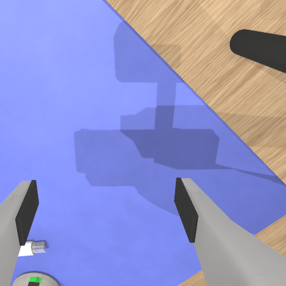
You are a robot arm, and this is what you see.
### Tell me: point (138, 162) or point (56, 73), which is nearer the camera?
Point (56, 73).

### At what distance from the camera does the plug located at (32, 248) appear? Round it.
34 centimeters.

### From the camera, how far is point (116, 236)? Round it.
36 centimeters.

